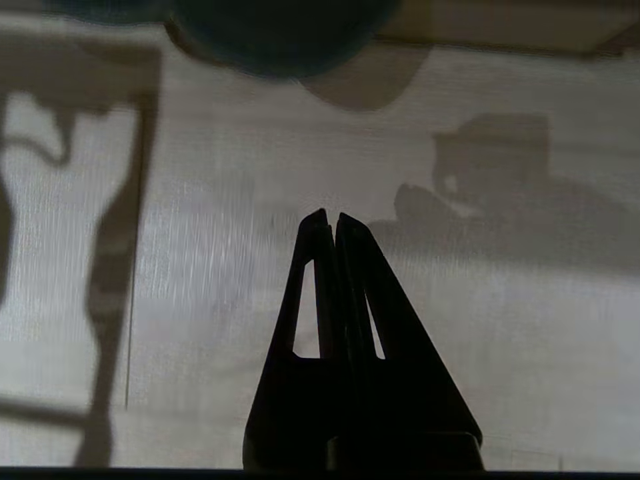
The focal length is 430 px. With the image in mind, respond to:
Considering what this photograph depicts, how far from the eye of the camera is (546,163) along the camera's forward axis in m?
0.247

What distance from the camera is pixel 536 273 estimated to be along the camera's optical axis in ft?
0.832

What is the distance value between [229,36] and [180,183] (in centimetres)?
8.9

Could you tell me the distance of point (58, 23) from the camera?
25.2 cm

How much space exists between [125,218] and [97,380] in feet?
0.357

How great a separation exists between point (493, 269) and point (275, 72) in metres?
0.171

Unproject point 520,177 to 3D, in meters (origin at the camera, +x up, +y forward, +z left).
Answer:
(0.036, 0.249, -0.114)

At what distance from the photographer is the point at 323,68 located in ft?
0.812

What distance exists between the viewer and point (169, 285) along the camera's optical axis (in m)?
0.265

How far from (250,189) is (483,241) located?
5.54 inches

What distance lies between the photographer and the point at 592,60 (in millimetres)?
240

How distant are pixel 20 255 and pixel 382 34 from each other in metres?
0.264

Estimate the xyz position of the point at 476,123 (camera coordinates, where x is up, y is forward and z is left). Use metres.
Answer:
(0.066, 0.247, -0.088)

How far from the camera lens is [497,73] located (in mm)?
243

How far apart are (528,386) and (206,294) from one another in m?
0.203

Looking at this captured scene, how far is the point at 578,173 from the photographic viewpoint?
0.247 metres

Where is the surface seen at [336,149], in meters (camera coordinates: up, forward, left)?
(0.053, 0.252, -0.009)

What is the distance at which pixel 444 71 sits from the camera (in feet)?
0.800
